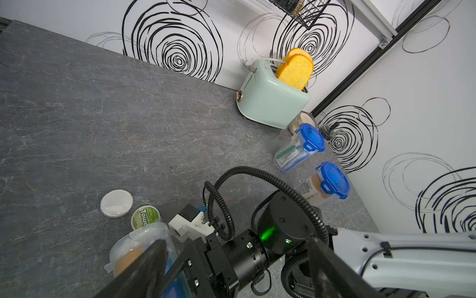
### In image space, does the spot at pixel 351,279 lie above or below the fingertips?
below

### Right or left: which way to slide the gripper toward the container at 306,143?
right

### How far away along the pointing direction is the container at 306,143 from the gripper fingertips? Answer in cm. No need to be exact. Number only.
35

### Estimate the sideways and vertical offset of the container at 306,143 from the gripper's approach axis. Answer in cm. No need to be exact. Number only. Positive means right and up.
(19, -10)

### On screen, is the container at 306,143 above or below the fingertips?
above

